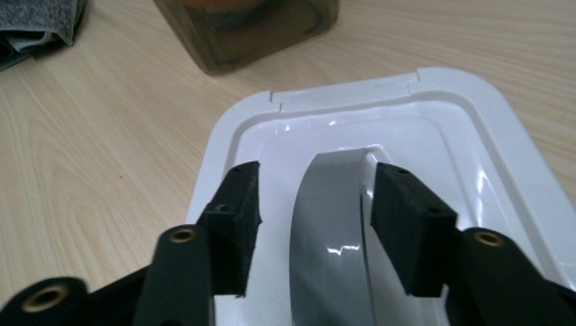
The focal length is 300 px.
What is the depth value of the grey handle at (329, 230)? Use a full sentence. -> The range from the camera to the grey handle at (329, 230) is 0.099 m.
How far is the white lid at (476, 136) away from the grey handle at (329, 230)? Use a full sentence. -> The direct distance between the white lid at (476, 136) and the grey handle at (329, 230) works out to 0.113 m.
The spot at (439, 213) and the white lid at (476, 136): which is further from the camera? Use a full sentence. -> Of the spot at (439, 213) and the white lid at (476, 136), the more remote from the camera is the white lid at (476, 136).
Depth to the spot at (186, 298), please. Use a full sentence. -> Looking through the camera, the spot at (186, 298) is about 0.050 m away.
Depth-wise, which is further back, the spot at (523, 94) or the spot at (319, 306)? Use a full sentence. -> Depth comparison of the spot at (523, 94) and the spot at (319, 306): the farther is the spot at (523, 94).
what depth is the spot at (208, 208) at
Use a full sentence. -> In camera coordinates, the spot at (208, 208) has a depth of 0.073 m.
